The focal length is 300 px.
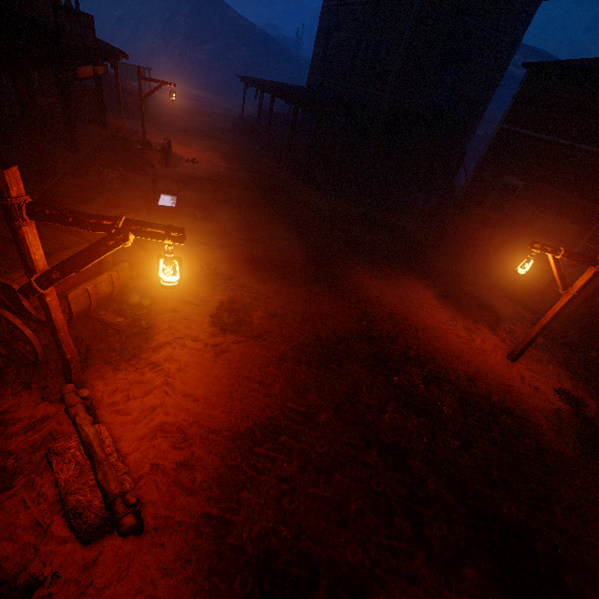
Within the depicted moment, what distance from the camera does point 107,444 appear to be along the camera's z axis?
3.75 metres

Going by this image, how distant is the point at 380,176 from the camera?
19094 millimetres

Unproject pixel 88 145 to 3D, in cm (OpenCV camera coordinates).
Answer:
(-758, -553, 1075)

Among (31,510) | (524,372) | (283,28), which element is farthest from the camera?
(283,28)

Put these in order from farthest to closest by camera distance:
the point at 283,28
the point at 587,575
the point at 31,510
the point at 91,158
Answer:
the point at 283,28 > the point at 91,158 > the point at 587,575 > the point at 31,510

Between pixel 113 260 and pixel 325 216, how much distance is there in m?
9.21

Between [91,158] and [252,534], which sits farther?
[91,158]

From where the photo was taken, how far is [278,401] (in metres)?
5.37

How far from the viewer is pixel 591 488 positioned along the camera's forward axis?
543cm

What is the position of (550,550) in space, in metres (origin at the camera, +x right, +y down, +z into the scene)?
(3.70, 3.70, 4.41)

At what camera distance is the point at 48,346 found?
5.14 m

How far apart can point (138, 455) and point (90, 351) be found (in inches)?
87.2

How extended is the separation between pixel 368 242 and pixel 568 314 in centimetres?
705

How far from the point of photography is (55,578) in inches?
122

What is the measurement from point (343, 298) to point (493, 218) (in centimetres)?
838

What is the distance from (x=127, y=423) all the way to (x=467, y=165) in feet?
126

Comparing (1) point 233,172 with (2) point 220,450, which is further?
(1) point 233,172

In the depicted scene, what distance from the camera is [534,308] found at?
418 inches

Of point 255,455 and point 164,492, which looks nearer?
point 164,492

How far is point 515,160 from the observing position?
12.7m

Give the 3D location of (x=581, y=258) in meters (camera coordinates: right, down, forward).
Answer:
(5.85, -0.84, 6.21)

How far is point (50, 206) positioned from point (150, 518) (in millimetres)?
3692

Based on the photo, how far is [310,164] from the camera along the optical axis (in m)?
17.0
